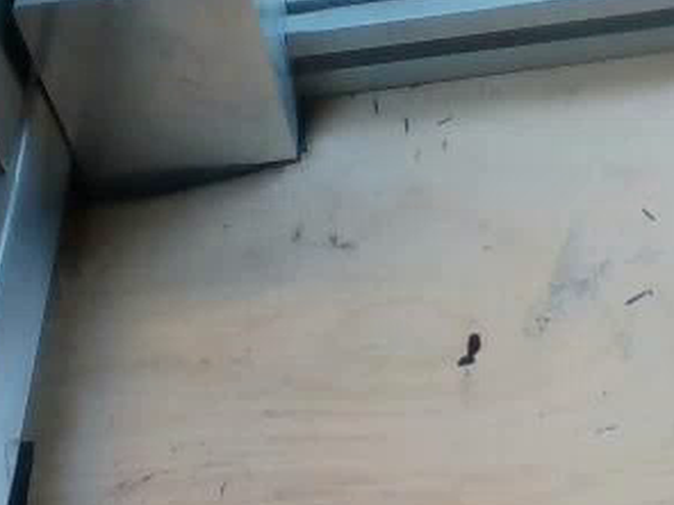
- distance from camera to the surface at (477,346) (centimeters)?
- Roughly 42.9 cm.
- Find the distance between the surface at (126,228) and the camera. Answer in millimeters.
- Roughly 497 mm.
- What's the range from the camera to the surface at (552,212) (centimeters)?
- Roughly 46.2 cm.
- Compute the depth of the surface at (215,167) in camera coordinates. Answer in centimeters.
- Roughly 50.2 cm.
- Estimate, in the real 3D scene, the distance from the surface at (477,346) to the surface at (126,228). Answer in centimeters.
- Roughly 14.1 cm.
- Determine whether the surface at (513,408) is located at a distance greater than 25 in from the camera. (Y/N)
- N.
